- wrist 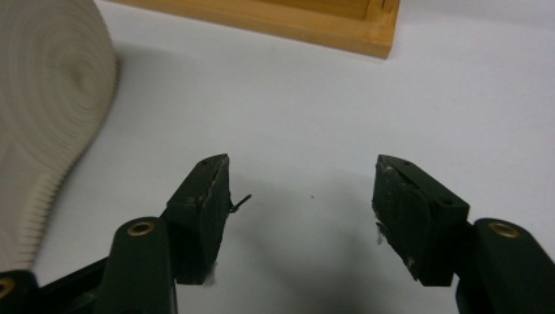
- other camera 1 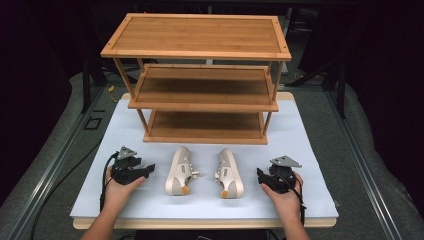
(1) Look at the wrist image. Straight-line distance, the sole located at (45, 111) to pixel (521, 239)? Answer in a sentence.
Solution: Pixel (521, 239) lies at a distance from the sole located at (45, 111) of about 15.9 cm.
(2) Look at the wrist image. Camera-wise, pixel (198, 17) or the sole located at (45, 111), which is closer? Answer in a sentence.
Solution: Comparing how far pixel (198, 17) and the sole located at (45, 111) are from the camera, the nearer is the sole located at (45, 111).
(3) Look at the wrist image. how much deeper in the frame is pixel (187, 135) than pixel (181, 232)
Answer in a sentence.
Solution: Compared with pixel (181, 232), pixel (187, 135) is farther from the lens by 7.8 cm.
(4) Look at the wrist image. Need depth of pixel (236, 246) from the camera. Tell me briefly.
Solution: Measured from the camera, pixel (236, 246) is 11.6 cm away.
